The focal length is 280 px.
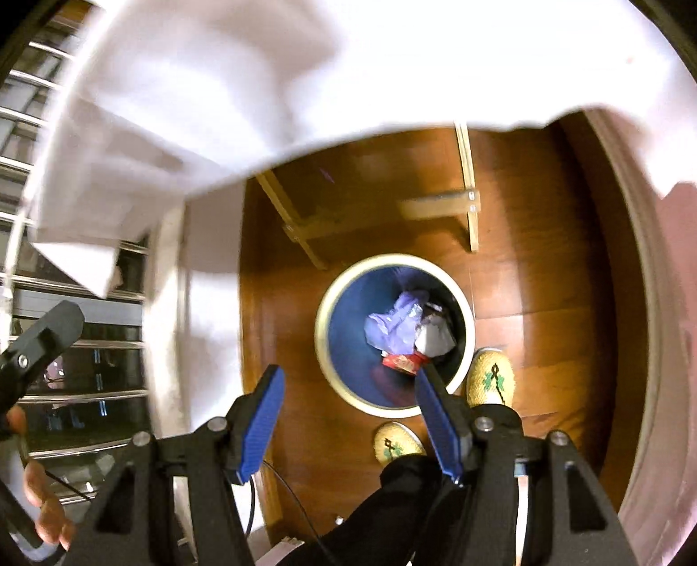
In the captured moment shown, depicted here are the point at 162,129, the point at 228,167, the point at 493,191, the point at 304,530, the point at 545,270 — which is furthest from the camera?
the point at 304,530

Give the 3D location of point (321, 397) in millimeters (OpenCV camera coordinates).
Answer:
(-73, 306, 682)

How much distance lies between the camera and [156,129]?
0.096 metres

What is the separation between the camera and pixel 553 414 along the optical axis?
44.2 cm

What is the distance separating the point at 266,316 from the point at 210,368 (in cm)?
24.2

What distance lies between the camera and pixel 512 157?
55.4 centimetres

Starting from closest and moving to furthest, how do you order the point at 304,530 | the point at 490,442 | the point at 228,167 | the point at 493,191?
1. the point at 490,442
2. the point at 228,167
3. the point at 493,191
4. the point at 304,530

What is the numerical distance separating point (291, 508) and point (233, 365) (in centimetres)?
54.6

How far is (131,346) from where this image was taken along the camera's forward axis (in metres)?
0.487

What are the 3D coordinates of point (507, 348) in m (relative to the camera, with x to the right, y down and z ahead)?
(0.352, 0.141, 0.517)

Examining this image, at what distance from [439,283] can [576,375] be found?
0.434m

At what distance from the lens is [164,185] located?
152 mm

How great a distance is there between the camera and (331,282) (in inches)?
27.94

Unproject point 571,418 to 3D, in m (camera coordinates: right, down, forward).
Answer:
(0.524, 0.308, 0.419)

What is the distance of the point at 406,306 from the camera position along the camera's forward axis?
52.7cm

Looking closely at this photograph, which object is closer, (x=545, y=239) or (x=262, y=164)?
(x=262, y=164)

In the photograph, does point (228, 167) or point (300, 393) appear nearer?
point (228, 167)

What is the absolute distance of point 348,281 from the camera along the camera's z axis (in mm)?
426

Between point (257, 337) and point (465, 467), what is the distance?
0.793 m

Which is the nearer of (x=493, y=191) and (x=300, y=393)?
(x=493, y=191)

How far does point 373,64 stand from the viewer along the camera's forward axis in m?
0.079

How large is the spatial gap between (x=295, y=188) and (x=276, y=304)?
14.42 inches

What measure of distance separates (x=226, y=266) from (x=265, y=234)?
184 millimetres
